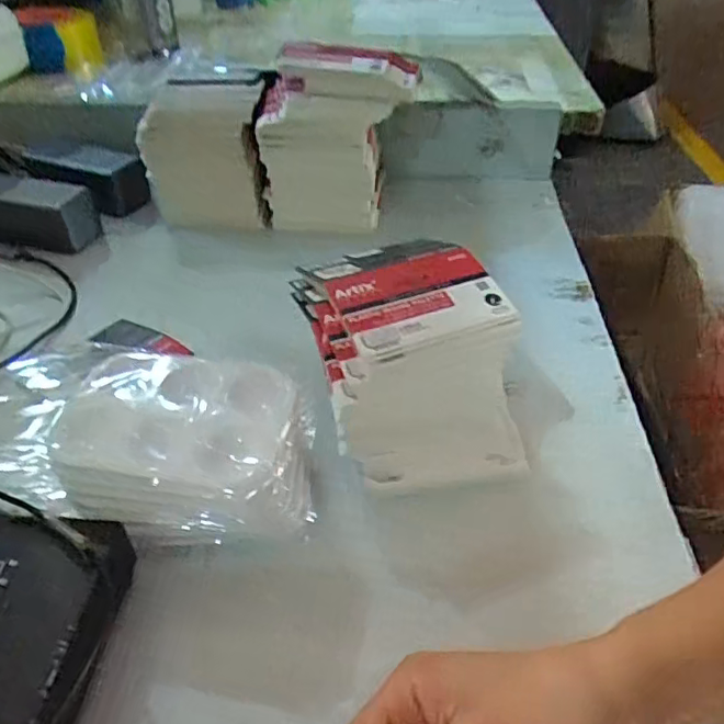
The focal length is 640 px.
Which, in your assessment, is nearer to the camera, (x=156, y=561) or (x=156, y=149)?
(x=156, y=561)

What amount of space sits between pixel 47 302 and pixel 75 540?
1.015 ft

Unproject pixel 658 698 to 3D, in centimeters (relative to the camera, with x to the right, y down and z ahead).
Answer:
(11.1, 12.6, 23.9)

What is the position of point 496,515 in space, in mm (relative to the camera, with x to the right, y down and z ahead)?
(81, 93, 387)

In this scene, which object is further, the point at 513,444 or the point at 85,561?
the point at 513,444

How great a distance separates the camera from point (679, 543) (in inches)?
14.51

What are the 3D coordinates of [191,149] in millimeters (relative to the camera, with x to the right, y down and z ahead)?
(-166, -207, 622)

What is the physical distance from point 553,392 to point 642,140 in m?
2.048

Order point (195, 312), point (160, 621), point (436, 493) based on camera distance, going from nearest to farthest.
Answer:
1. point (160, 621)
2. point (436, 493)
3. point (195, 312)

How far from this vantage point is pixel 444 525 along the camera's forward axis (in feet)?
1.245

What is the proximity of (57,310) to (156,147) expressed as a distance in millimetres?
191

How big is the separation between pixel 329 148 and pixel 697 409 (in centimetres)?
47.6

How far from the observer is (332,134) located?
0.610m

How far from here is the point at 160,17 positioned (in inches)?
35.11

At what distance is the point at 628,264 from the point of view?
83.5 cm

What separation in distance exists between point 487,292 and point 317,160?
0.299 meters

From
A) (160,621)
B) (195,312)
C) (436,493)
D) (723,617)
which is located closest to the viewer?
(723,617)

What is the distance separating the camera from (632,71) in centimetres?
254.1

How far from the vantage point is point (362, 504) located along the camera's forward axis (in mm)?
385

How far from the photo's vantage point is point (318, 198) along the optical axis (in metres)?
0.631

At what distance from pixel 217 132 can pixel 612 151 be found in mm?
1821

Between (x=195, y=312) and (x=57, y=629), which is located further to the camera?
(x=195, y=312)

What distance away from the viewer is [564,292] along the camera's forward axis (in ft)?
1.861
